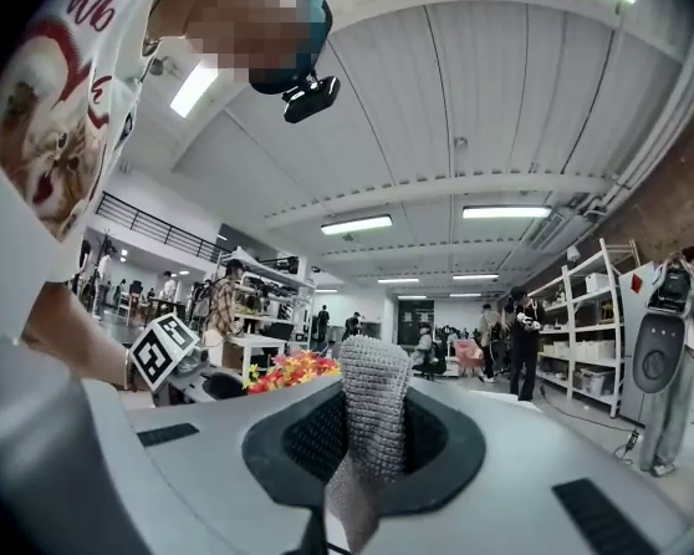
(1) In this image, is the spot at (304, 177) over 5 m away from the camera? True or false?
Solution: False
(2) Is the spot at (488, 242) nearer to the point the photo was taken from than the spot at (439, 137)? True or false?
Solution: False
(3) How far off is the spot at (473, 250) from whoever took this picture?
Solution: Depth: 3.65 m.
(4) which is deeper the spot at (346, 127) or the spot at (315, 215)
Solution: The spot at (315, 215) is further away.
(5) What's the camera depth reading for the spot at (264, 182)?
Solution: Maybe 2.70 m.
